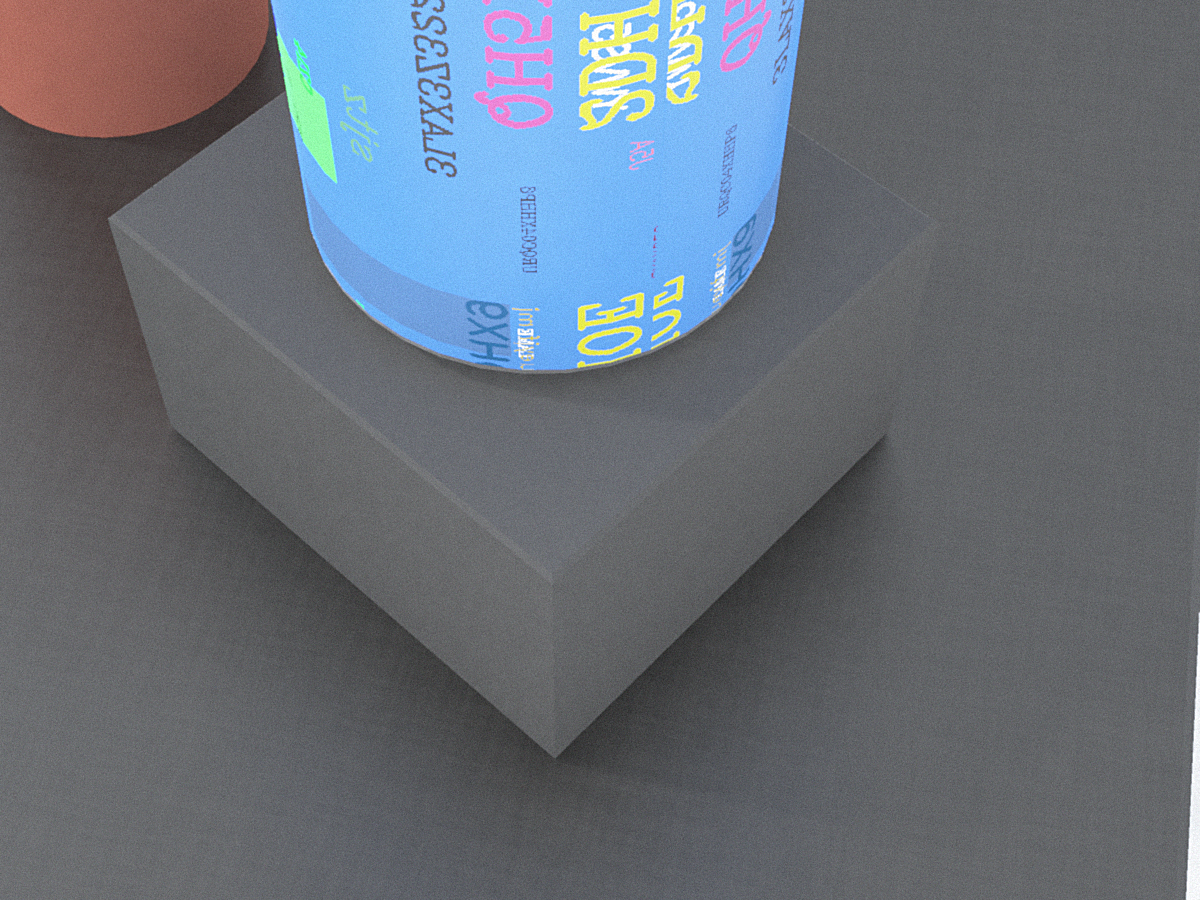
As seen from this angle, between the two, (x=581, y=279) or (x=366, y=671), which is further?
(x=366, y=671)

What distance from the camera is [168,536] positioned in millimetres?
309

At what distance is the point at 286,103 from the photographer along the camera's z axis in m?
0.287

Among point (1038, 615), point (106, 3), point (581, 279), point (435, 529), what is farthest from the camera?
point (106, 3)

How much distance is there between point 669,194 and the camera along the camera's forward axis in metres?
0.232

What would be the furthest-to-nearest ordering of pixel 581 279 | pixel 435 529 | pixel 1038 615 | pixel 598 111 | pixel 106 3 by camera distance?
pixel 106 3 > pixel 1038 615 > pixel 435 529 > pixel 581 279 > pixel 598 111

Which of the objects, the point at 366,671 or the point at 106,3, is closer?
the point at 366,671

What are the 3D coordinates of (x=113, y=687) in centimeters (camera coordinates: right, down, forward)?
(-7.4, 3.6, 29.5)

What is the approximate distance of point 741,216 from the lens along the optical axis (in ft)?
0.816

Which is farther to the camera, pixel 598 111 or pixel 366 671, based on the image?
pixel 366 671

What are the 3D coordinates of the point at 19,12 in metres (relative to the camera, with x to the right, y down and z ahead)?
(-0.097, -0.073, 0.325)

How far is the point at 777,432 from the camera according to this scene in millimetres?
277

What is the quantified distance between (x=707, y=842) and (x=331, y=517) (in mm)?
73

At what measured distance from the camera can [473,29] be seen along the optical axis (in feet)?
0.671

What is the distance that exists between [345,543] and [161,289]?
4.7 centimetres

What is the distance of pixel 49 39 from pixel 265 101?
0.044 metres

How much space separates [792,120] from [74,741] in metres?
0.170

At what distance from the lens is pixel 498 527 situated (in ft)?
0.812

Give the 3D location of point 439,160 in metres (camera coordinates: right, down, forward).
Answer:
(-0.018, -0.033, 0.224)

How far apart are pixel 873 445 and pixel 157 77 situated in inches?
5.58

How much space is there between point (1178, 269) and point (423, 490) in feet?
0.513

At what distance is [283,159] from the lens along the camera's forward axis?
0.922 feet

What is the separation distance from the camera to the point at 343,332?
0.867ft
